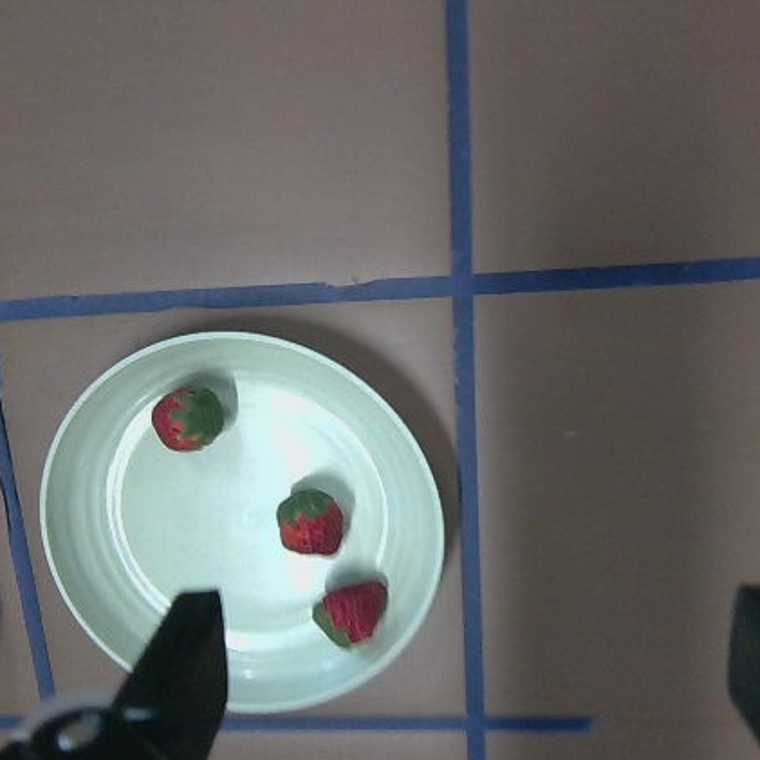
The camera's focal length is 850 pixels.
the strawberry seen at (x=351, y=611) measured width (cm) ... 4
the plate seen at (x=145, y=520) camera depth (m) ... 0.43
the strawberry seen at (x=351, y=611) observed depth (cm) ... 40
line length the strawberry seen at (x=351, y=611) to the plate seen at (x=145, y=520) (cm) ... 12
